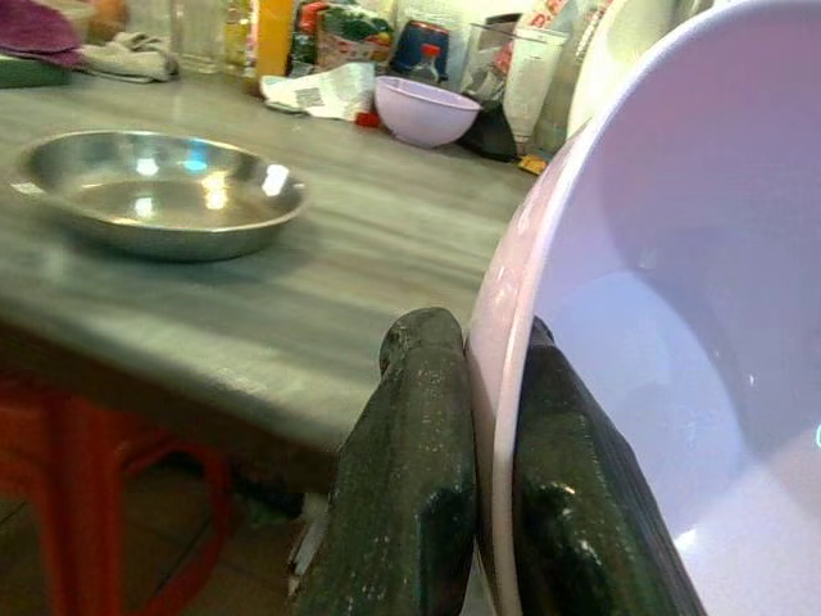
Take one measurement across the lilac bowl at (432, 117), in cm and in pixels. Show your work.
True span ≈ 11.8 cm
Edge pixels: (377, 103), (468, 127)
Span in the image = √((468 - 377)² + (127 - 103)²) = 94 px
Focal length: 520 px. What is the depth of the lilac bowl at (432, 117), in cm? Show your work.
Depth = focal length × true span / span in the image = 520 × 11.8 / 94 = 65.3 cm
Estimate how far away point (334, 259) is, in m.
0.34
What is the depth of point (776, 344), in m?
0.14
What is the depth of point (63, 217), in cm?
25.8
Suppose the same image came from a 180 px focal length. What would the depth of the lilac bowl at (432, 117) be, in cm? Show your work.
Depth = focal length × true span / span in the image = 180 × 11.8 / 94 = 22.6 cm
